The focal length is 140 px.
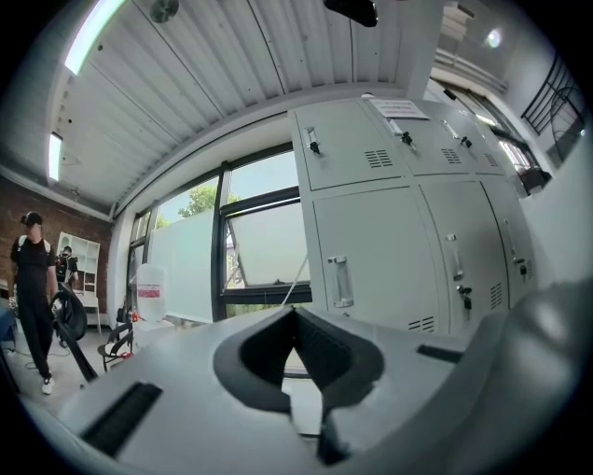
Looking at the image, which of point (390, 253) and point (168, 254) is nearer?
point (390, 253)

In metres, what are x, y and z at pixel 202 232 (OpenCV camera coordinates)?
(-1.038, -0.052, 1.388)

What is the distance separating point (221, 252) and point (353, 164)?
1257 millimetres

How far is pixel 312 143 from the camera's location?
0.349 meters

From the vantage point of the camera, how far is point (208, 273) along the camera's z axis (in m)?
1.254

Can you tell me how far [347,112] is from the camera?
1.320 feet

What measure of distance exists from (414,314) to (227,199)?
5.450 ft

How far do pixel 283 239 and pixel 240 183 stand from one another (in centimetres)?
85.2

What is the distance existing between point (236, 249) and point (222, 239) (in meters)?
0.183

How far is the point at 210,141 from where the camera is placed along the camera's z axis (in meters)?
1.238

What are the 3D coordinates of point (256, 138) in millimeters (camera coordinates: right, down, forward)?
(-413, -1038, 1264)

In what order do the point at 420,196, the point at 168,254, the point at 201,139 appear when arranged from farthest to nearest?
the point at 168,254 > the point at 201,139 > the point at 420,196

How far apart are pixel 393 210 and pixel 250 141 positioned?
1558mm

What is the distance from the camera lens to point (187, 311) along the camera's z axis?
1.244 meters

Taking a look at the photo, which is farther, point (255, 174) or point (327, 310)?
point (255, 174)

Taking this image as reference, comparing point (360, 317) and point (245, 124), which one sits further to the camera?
point (245, 124)

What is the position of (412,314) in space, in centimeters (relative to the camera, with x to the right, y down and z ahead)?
(24.8, 16.4, 22.8)

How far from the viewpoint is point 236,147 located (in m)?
1.327

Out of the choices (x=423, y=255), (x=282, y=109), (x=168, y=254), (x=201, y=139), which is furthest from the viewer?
(x=168, y=254)

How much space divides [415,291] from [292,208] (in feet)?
3.785

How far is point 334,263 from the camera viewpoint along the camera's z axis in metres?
0.295

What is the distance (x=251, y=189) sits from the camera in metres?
1.420

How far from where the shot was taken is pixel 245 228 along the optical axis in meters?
1.365
